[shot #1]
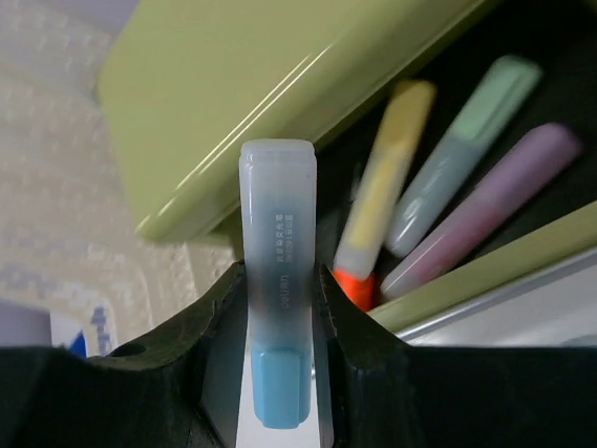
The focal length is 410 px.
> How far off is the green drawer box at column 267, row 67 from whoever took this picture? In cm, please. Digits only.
18.9
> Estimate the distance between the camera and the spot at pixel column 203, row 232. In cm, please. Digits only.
26.2
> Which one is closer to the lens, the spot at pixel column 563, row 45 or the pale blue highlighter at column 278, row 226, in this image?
pale blue highlighter at column 278, row 226
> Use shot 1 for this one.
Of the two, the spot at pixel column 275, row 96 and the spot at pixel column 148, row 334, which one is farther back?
spot at pixel column 275, row 96
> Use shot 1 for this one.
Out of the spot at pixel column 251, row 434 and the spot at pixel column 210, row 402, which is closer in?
spot at pixel column 210, row 402
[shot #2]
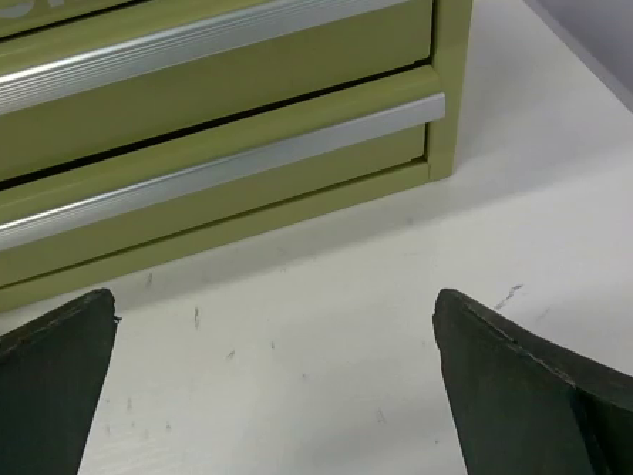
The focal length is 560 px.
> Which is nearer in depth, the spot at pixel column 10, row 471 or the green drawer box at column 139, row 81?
spot at pixel column 10, row 471
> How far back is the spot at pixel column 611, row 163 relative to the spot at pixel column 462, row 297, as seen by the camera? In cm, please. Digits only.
17.0
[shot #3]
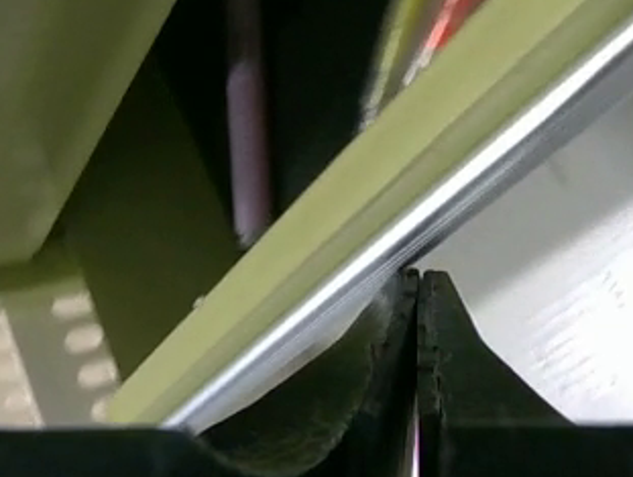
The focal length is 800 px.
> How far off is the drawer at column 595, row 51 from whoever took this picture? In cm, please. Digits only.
9.4
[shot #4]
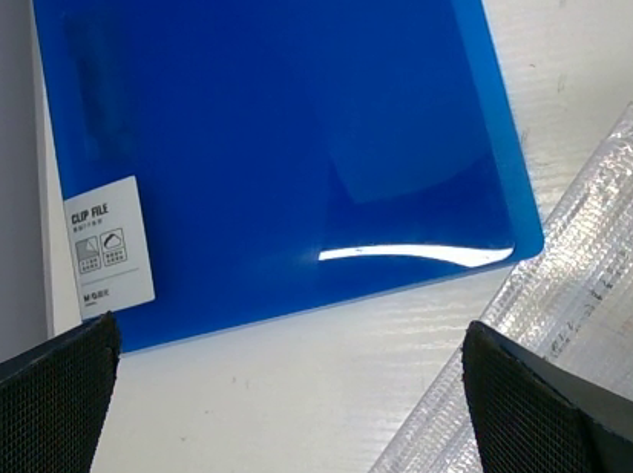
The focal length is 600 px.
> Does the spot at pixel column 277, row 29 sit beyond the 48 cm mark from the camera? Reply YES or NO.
NO
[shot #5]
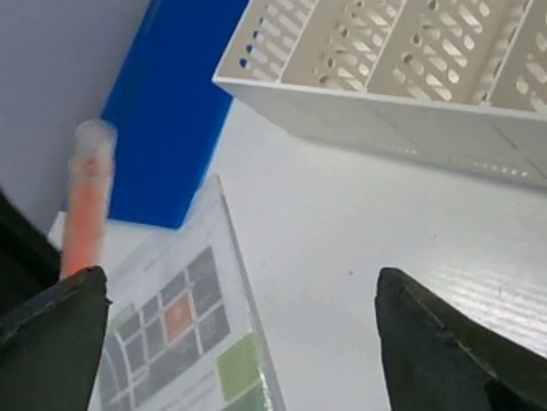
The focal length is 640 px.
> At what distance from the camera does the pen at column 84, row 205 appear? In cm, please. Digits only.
14.2
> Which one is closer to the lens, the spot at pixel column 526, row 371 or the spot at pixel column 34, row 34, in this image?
spot at pixel column 526, row 371
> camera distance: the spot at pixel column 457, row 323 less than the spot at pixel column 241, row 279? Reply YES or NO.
YES
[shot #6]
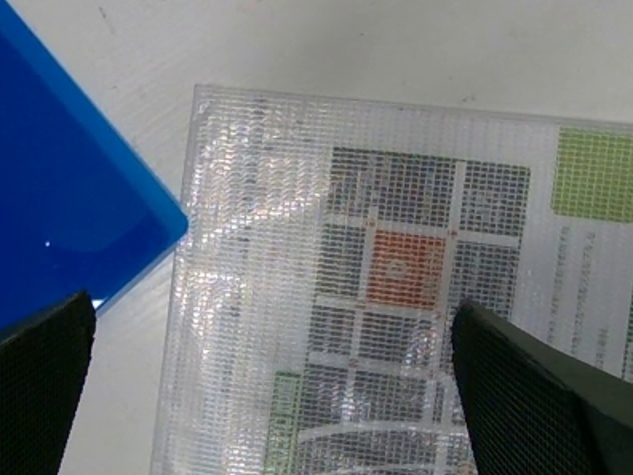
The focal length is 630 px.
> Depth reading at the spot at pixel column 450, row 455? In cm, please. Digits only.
28.9
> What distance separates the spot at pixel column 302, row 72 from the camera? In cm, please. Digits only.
30.1
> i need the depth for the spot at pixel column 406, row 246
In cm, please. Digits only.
29.2
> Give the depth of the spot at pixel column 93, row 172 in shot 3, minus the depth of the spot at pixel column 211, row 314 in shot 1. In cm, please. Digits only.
16.2
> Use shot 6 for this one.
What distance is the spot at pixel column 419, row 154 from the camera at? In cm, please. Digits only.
29.3
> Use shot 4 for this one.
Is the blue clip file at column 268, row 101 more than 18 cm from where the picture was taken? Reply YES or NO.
YES
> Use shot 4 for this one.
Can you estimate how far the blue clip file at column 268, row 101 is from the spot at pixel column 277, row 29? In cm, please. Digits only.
3.7
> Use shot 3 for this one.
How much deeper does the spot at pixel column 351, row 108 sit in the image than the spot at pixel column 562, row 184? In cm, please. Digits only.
3.3
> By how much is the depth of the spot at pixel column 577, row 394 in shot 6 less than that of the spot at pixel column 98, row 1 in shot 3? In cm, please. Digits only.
5.6
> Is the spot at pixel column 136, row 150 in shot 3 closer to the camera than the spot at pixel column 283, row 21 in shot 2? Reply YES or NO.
NO
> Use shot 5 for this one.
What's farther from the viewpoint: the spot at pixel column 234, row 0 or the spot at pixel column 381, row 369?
spot at pixel column 234, row 0
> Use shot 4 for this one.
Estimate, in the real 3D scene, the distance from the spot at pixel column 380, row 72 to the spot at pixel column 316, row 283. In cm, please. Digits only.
10.6
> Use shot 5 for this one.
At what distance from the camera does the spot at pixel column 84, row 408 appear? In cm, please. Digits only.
12.8
